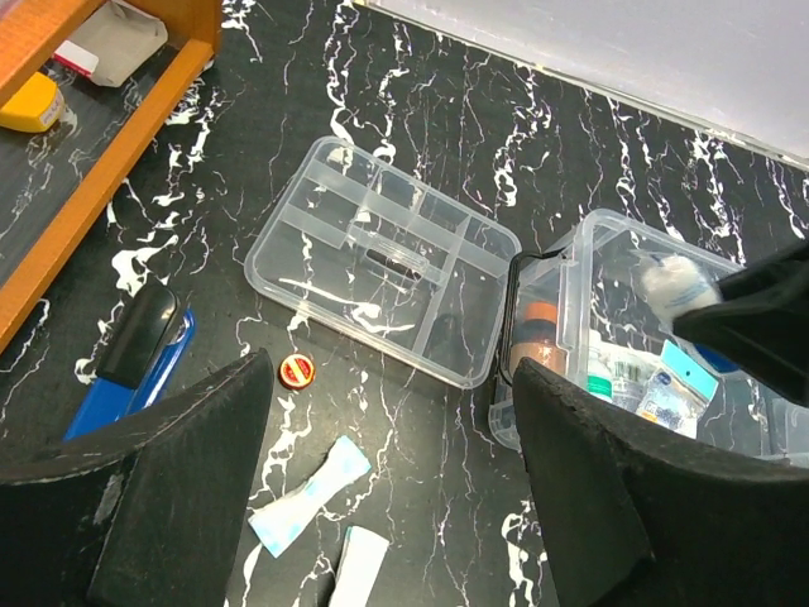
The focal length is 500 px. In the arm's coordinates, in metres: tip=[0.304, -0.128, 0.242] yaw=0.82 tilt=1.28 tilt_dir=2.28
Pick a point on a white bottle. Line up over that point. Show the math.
White bottle: at (599, 378)
Going straight down, the gripper lands at: (283, 450)
Gap right in the picture ≈ 0.240 m
Gap up in the picture ≈ 0.061 m
Picture right, in the arm's axes = (cos(yaw), sin(yaw)) = (cos(0.82), sin(0.82)) = (0.682, 0.731)
Picture up, in the arm's axes = (-sin(yaw), cos(yaw)) = (-0.731, 0.682)
Move = gap right × picture right + gap up × picture up = 0.240 × (0.682, 0.731) + 0.061 × (-0.731, 0.682) = (0.119, 0.217) m
New position = tip + move = (0.304, -0.128) + (0.119, 0.217) = (0.423, 0.089) m
Length of the move = √(0.119² + 0.217²) = 0.247 m
Lined up to begin with (within 0.02 m)? 0.247 ≥ 0.02, so no
